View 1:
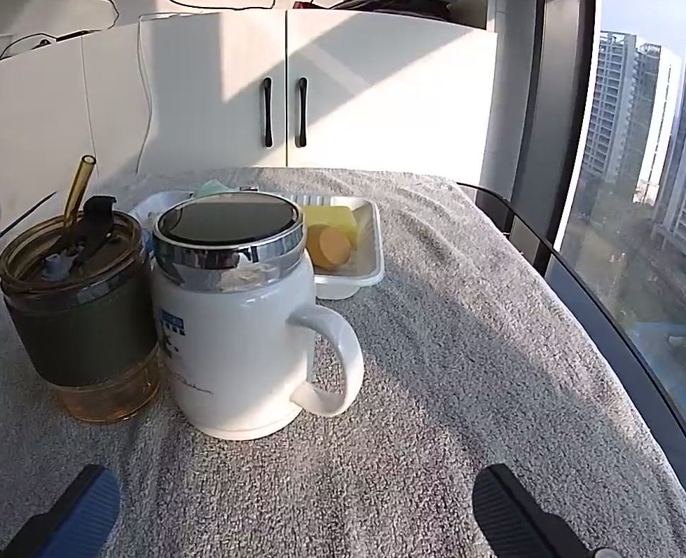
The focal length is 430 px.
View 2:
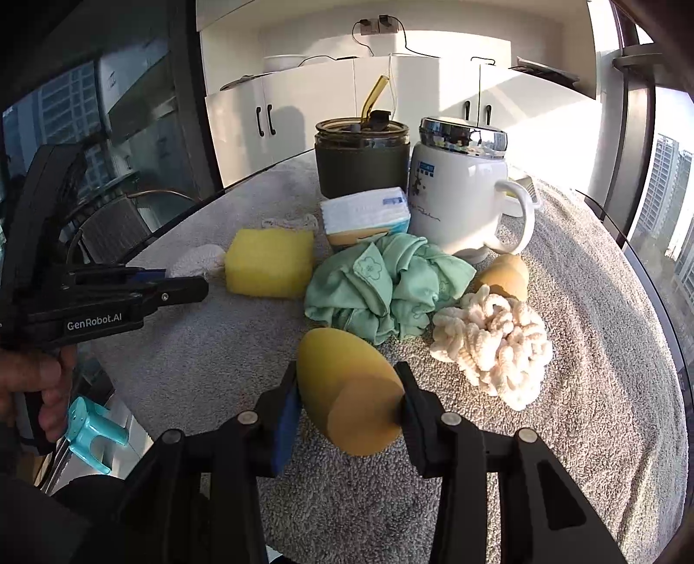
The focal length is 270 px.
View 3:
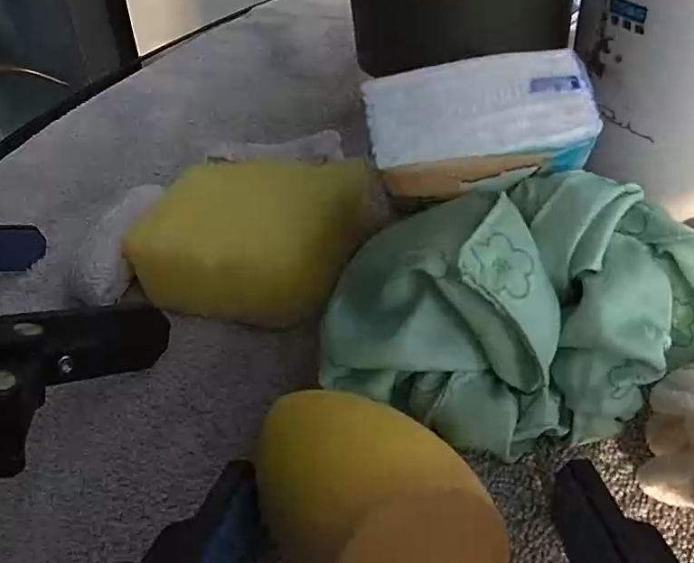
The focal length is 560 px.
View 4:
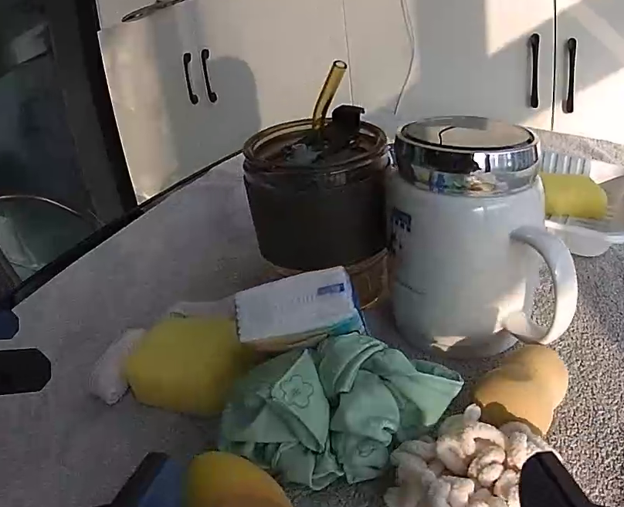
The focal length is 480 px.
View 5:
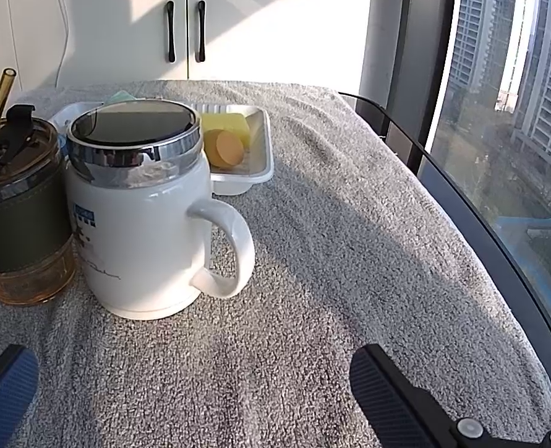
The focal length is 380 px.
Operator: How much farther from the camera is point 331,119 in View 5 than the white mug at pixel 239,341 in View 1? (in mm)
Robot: 365
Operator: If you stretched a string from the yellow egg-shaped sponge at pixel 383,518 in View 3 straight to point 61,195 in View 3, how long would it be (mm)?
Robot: 246
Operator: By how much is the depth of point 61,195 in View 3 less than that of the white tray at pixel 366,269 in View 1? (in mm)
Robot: 114
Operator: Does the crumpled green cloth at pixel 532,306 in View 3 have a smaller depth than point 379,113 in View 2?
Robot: Yes.
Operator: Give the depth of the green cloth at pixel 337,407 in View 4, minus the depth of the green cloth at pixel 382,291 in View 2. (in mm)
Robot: 47
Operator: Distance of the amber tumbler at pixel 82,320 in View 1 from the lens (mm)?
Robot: 183
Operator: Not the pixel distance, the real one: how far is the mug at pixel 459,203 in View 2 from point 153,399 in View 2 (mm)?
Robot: 263
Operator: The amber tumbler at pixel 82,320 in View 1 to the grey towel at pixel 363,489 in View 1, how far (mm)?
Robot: 170
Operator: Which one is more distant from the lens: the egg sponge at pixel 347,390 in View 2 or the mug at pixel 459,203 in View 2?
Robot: mug
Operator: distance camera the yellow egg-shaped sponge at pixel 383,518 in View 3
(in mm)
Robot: 80
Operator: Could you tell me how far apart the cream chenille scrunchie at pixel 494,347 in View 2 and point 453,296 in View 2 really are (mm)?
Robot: 44
